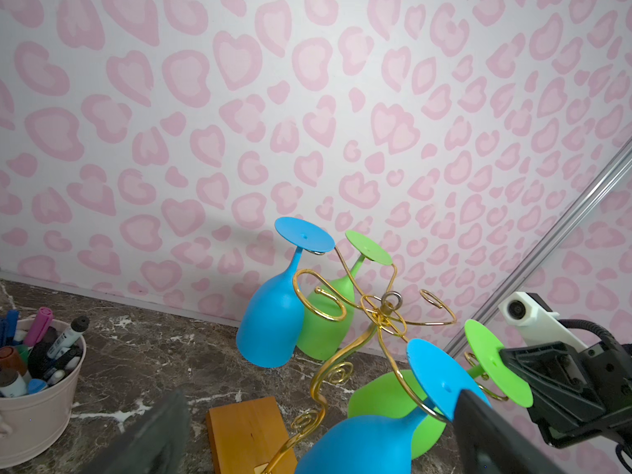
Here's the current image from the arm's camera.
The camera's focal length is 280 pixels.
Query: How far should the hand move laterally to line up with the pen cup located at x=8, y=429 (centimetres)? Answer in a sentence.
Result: The off-center distance of the pen cup located at x=8, y=429 from the gripper centerline is 30.2 centimetres to the left.
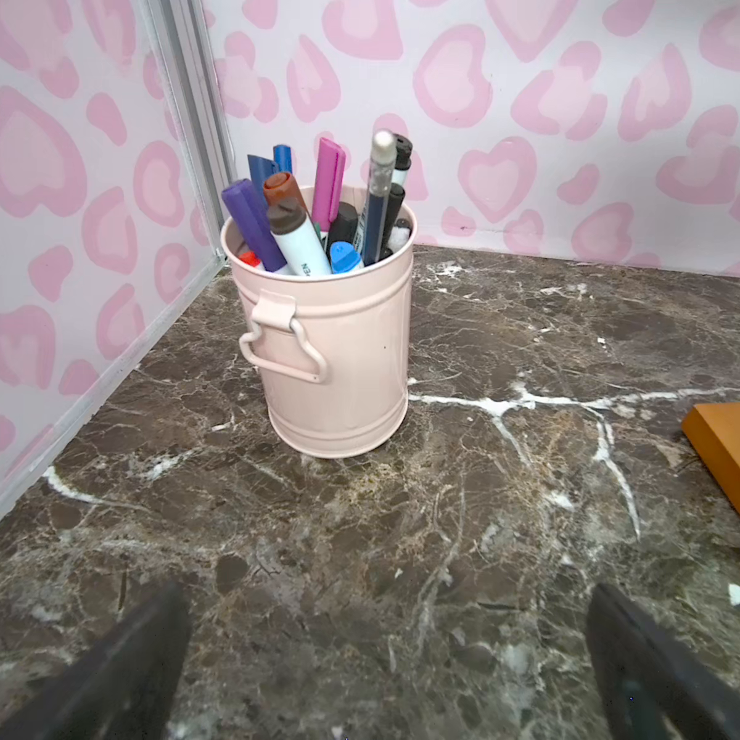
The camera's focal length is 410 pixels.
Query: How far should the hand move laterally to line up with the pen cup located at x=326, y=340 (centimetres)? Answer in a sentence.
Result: The off-center distance of the pen cup located at x=326, y=340 from the gripper centerline is 2.7 centimetres to the left.
